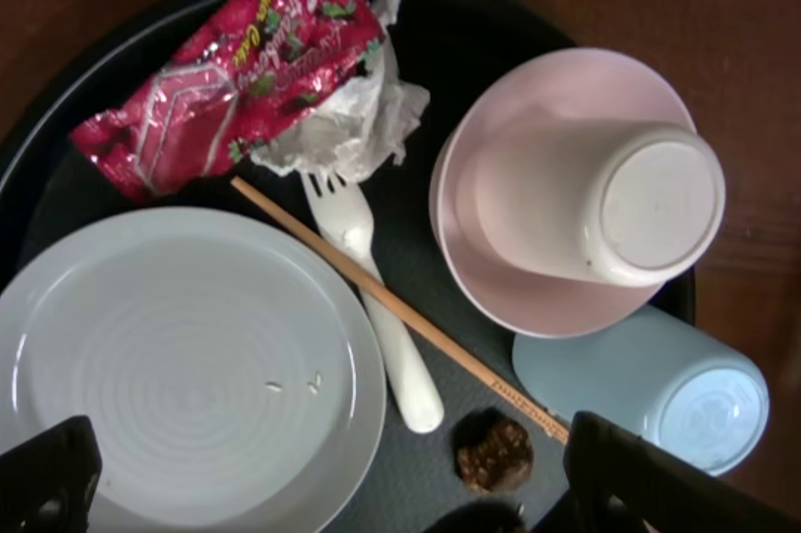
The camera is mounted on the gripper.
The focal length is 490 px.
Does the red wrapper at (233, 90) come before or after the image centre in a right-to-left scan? after
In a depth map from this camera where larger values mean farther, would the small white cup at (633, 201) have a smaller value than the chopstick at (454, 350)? yes
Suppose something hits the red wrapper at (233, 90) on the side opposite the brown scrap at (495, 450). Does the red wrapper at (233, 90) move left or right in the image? right
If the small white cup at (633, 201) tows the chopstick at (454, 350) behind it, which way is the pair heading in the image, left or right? right
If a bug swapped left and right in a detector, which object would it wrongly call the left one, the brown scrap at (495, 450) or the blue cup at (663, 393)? the blue cup
